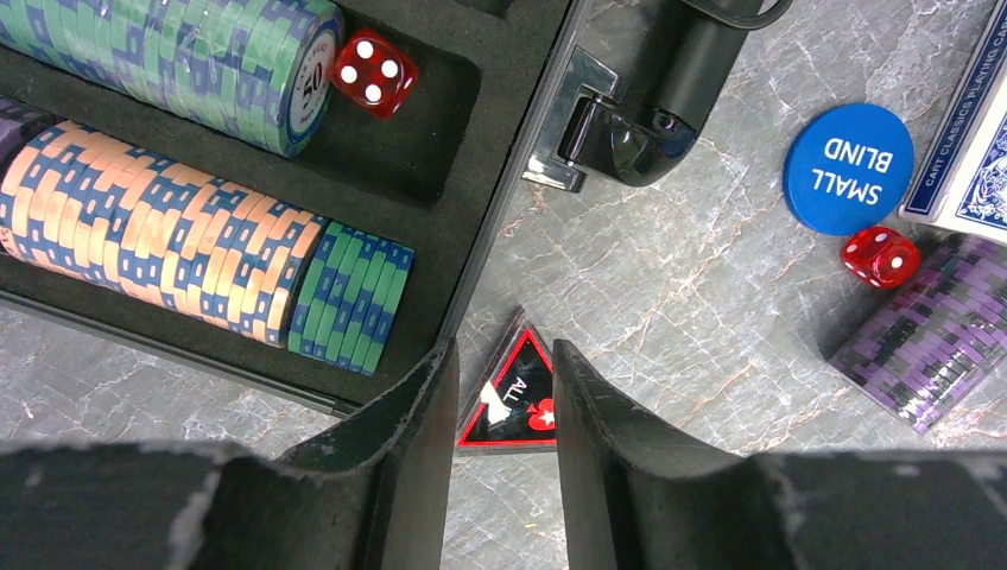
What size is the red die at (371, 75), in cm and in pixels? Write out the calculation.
Physical size: about 1.8 cm
Edge pixels: (353, 100), (394, 46)
Size in pixels = sqrt((394 - 353)^2 + (100 - 46)^2) = 68 px
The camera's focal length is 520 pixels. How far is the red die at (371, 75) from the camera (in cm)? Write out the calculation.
Depth = focal length * physical size / size in pixels = 520 * 1.8 / 68 = 13.8 cm
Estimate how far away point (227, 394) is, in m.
0.207
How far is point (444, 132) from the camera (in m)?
0.155
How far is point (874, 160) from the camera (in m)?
0.190
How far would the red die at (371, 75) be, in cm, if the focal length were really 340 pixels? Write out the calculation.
Depth = focal length * physical size / size in pixels = 340 * 1.8 / 68 = 9.0 cm
